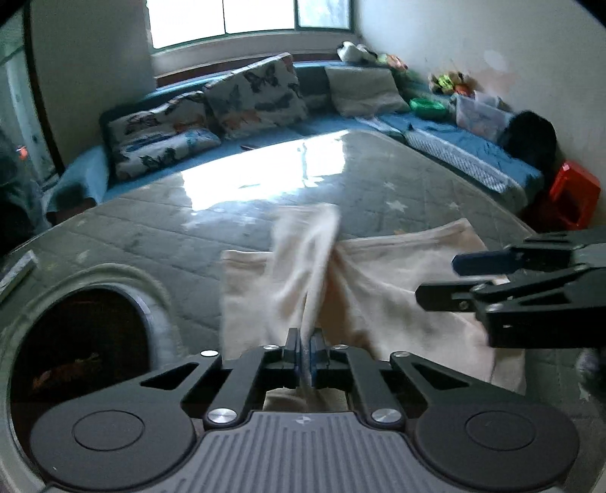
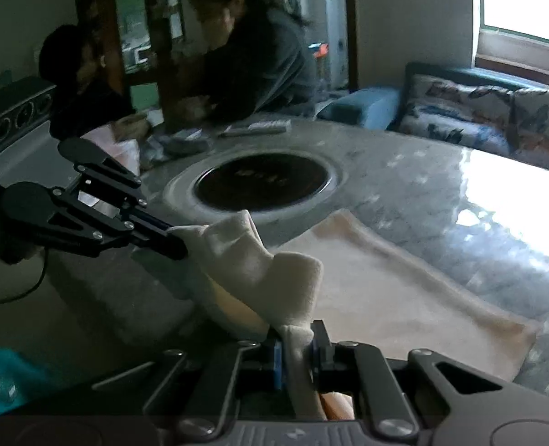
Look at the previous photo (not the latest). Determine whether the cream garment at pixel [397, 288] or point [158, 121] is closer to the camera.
cream garment at pixel [397, 288]
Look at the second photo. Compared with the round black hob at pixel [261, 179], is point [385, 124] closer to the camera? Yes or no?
no
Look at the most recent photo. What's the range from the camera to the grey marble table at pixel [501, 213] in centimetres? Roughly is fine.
44
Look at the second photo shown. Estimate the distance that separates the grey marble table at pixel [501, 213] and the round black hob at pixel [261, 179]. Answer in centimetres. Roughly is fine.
41
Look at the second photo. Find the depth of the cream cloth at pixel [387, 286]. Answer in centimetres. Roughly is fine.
33
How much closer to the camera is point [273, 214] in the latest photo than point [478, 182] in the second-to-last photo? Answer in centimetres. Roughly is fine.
69
